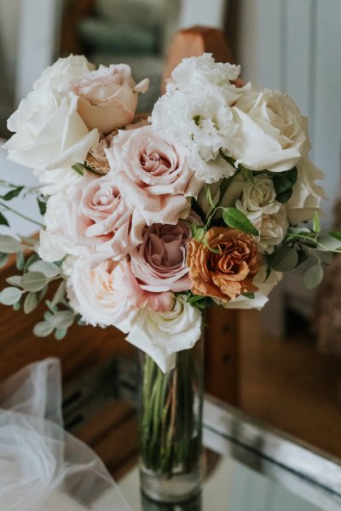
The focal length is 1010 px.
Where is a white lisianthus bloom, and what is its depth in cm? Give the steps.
Pixel: (199, 128)
Endpoints: (176, 90), (226, 175)
Size in pixels = √((226 − 176)² + (175 − 90)²) = 99 px
Actual size ≈ 9.3 cm
Depth = focal length × actual size / size in pixels = 1010 × 9.3 / 99 = 94.9 cm
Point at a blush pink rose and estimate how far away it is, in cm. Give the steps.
Pixel: (153, 174)
Endpoints: (121, 131), (180, 212)
Size in pixels = √((180 − 121)² + (212 − 131)²) = 100 px
Actual size ≈ 9.6 cm
Depth = focal length × actual size / size in pixels = 1010 × 9.6 / 100 = 97.0 cm
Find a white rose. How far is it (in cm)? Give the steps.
Pixel: (49, 131)
Endpoints: (8, 129), (98, 135)
Size in pixels = √((98 − 8)² + (135 − 129)²) = 90 px
Actual size ≈ 8.9 cm
Depth = focal length × actual size / size in pixels = 1010 × 8.9 / 90 = 99.9 cm
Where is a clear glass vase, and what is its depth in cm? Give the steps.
Pixel: (171, 426)
Endpoints: (168, 501), (178, 353)
Size in pixels = √((178 − 168)² + (501 − 353)²) = 148 px
Actual size ≈ 17.9 cm
Depth = focal length × actual size / size in pixels = 1010 × 17.9 / 148 = 122.2 cm
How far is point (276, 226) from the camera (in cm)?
101.9
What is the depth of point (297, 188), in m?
1.026
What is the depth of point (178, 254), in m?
1.017
